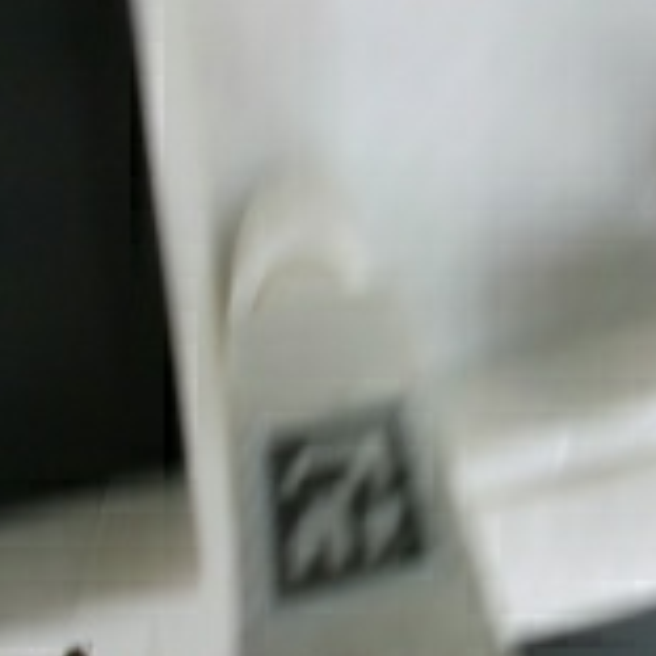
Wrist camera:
[request] Compute the depth of point (149,557) in camera coordinates. Give it in centimeters.
[reply] 15.0 cm
[request] Measure the straight-line distance from point (506,401) to the spot located at (346,540). Give it in centimeters.
[reply] 6.6 cm
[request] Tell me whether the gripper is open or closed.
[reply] I can't tell, because no pair of gripper fingers can be clearly made out in this blurry view.
[request] how far away is point (128,388) from the camera in this shot
Give it in centimeters.
[reply] 16.7 cm
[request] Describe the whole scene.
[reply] This is a very blurry close-up dominated by pale, whitish surfaces. A pale upright piece with a curved ridge and a patterned square runs down the middle, and a very dark area fills the upper left. More pale surfaces extend to the right, with a darker patch in the bottom right corner.
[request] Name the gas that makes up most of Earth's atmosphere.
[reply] Nitrogen
[request] Depth estimate for the spot located at (346,540), please. Give it in centimeters.
[reply] 9.6 cm
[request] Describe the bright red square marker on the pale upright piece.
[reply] The square marker isn't red; it is dark grey or black with a pale pattern.
